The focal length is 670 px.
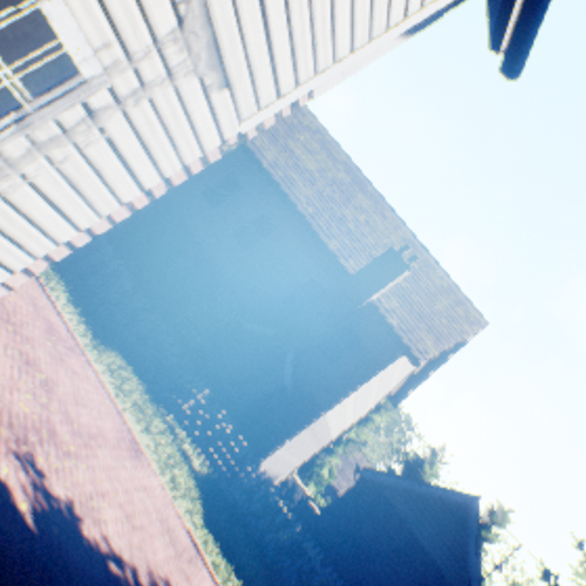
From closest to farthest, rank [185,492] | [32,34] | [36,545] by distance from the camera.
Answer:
1. [32,34]
2. [36,545]
3. [185,492]

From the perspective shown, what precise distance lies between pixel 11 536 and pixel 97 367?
8565 mm

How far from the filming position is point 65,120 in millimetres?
3805

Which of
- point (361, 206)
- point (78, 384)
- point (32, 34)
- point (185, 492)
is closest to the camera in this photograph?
point (32, 34)

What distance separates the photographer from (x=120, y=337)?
64.4 ft

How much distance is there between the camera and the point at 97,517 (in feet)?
32.6

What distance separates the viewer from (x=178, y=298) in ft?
77.1

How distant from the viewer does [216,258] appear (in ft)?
78.1

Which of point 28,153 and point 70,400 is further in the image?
point 70,400

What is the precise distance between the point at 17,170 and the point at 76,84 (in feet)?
2.05

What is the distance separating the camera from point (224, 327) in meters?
23.0

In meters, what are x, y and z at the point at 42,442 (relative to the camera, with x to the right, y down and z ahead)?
(-3.38, 2.05, 9.79)

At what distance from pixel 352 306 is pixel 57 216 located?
59.5ft

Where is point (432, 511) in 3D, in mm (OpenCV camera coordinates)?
(4438, 6824, 20760)

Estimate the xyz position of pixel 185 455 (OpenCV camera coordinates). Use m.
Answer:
(-2.72, 4.25, 18.21)

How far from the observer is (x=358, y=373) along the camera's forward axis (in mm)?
22190

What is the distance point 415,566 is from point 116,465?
38.7ft

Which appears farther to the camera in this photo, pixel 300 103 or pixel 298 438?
pixel 298 438

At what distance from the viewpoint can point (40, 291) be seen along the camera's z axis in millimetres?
15363

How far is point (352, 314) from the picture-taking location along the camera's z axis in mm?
22736

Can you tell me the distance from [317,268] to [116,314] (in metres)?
6.73

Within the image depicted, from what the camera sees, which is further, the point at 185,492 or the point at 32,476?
the point at 185,492

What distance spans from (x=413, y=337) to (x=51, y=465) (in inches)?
593
